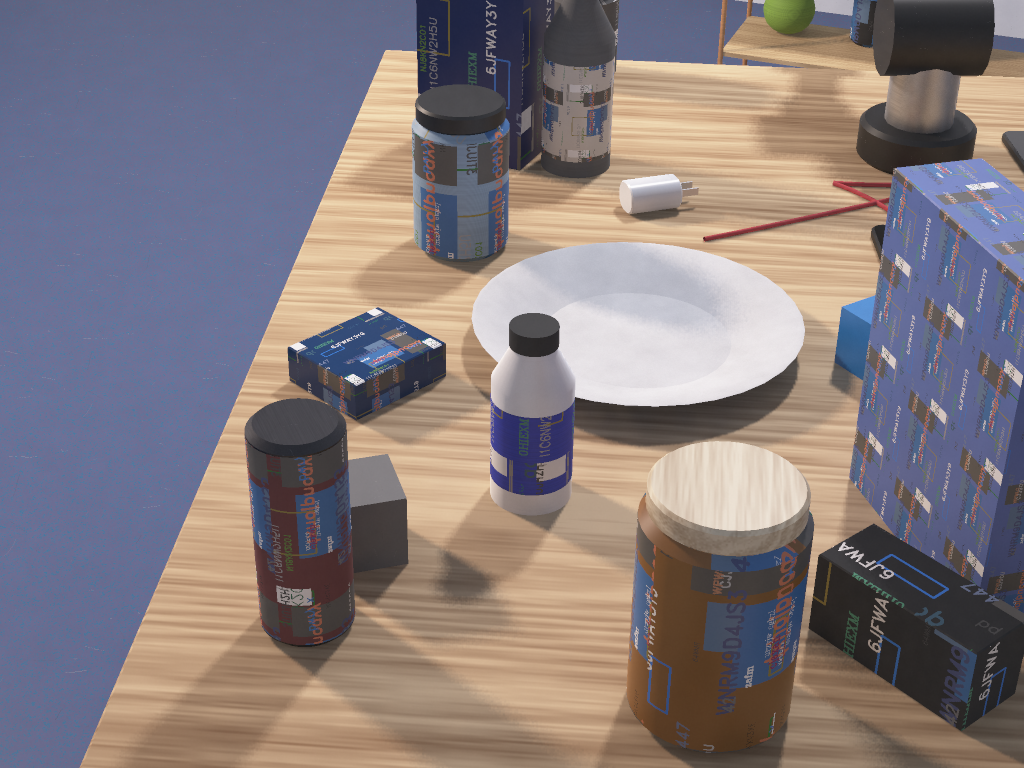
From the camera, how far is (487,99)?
1279mm

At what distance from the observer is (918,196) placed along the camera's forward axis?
930mm

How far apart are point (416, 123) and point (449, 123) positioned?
4.0 cm

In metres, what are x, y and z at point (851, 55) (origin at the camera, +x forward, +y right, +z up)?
(2.685, 0.545, 0.528)

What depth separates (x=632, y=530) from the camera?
1.017m

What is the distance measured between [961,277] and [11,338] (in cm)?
209.2

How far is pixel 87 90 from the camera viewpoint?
360.9 cm

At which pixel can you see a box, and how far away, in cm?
(918, 625), 87.0 cm

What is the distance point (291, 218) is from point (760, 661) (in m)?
2.373

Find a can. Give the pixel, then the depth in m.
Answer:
(301, 520), 0.872 m

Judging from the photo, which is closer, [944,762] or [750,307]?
[944,762]

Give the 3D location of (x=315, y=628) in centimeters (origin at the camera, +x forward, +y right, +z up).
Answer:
(91.1, -10.7, -13.3)

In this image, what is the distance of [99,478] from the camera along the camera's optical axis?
93.48 inches

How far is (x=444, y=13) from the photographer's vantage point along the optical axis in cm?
141.8

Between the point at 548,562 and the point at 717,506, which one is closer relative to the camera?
the point at 717,506

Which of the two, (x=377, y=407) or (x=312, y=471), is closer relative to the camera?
(x=312, y=471)

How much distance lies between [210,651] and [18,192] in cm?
243.5

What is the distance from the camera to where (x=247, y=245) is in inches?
117.96

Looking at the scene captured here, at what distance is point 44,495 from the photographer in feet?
7.669
